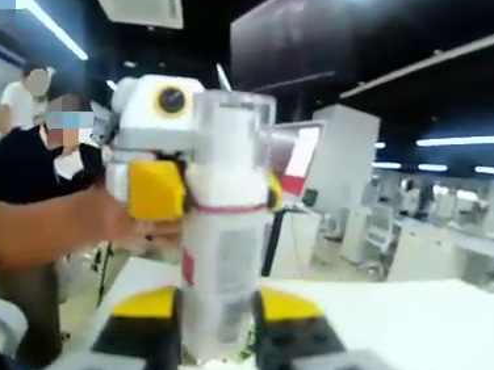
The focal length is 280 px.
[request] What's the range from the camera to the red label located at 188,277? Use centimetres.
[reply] The red label located at 188,277 has a depth from the camera of 11.1 centimetres.
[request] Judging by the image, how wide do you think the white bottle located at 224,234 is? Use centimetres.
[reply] The breadth of the white bottle located at 224,234 is about 3.2 centimetres.
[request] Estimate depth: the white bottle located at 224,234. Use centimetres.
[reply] The camera sees the white bottle located at 224,234 at a depth of 10.2 centimetres.
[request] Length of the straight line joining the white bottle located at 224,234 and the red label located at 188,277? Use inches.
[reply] The distance from the white bottle located at 224,234 to the red label located at 188,277 is 1.1 inches.
